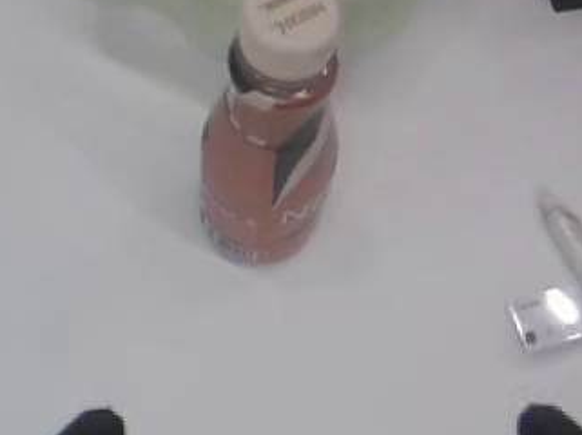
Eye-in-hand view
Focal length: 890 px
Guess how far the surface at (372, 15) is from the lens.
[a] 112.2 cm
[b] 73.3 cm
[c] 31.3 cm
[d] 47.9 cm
d
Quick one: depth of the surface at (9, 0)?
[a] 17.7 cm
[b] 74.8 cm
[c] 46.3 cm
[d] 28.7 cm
c
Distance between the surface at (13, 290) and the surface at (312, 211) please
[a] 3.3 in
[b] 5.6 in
b
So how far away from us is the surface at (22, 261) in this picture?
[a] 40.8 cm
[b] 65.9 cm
a
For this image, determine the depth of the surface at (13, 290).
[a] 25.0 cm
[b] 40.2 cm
b
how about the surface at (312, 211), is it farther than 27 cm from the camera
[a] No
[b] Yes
b
